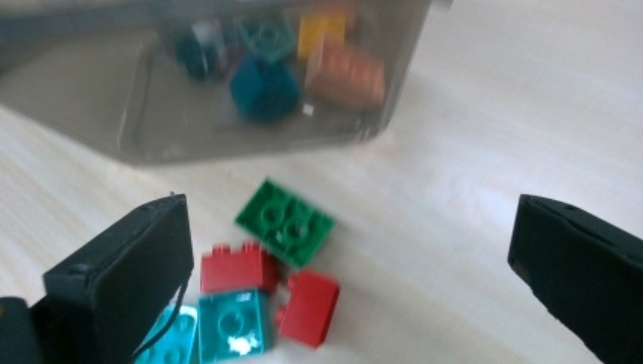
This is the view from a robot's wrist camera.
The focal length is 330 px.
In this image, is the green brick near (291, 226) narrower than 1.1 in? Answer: No
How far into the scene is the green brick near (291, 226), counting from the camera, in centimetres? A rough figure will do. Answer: 18 cm
